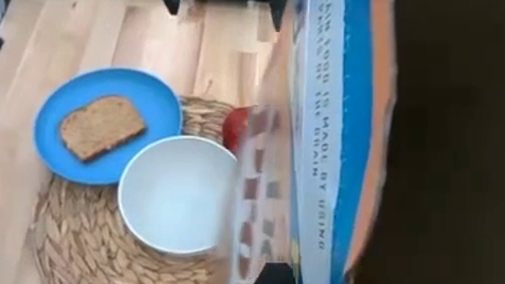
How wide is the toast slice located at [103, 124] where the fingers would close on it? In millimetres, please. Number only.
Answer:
110
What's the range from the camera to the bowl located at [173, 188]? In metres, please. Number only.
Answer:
0.549
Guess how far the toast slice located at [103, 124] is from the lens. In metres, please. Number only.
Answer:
0.612
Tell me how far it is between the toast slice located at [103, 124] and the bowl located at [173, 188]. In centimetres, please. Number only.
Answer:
15.8
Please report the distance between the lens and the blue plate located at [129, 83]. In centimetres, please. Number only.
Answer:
64.7
